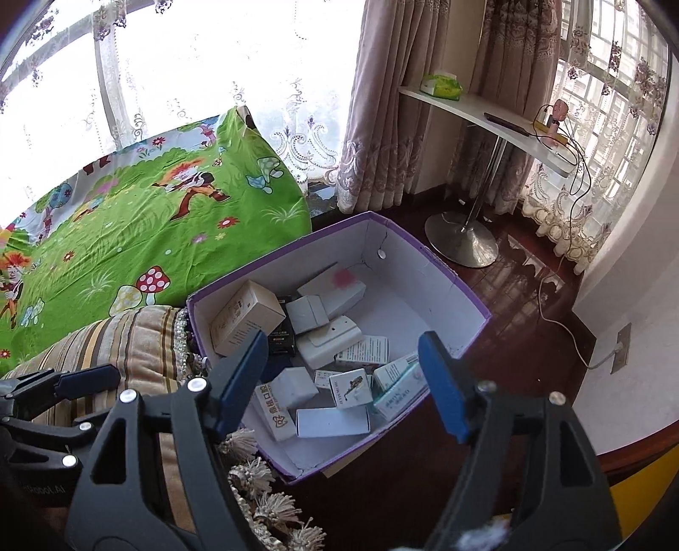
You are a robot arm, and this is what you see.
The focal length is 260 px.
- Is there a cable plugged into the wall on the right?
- Yes, there is.
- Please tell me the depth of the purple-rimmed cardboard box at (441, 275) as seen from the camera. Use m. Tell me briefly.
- Roughly 0.340 meters.
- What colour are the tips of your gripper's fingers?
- The tips of my gripper's fingers are blue.
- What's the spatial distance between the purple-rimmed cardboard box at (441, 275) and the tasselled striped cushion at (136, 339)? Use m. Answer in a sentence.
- They're about 0.367 meters apart.
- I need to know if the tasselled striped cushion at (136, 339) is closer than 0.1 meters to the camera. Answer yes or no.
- no
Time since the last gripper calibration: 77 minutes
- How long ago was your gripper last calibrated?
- 77 minutes ago.
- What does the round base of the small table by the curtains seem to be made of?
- It seems to be made of shiny metal.
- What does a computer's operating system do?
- It manages the computer's hardware and lets other programs run on it.
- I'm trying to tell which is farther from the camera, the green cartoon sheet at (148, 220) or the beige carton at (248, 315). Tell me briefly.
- the green cartoon sheet
